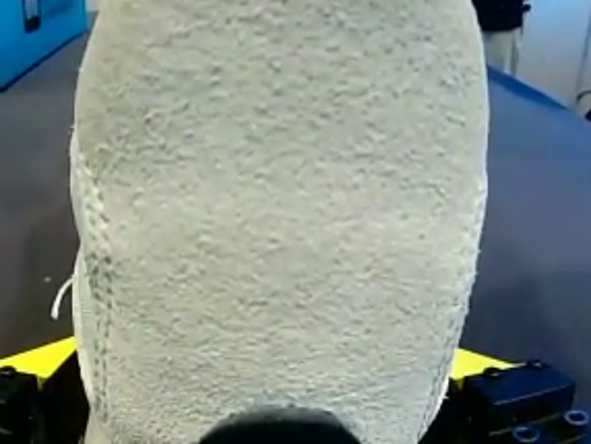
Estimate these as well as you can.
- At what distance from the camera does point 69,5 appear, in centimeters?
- 51cm
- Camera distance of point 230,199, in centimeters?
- 5cm
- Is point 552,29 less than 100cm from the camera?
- no
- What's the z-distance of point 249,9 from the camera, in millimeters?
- 48mm
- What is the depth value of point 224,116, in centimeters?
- 5cm
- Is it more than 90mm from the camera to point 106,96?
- no
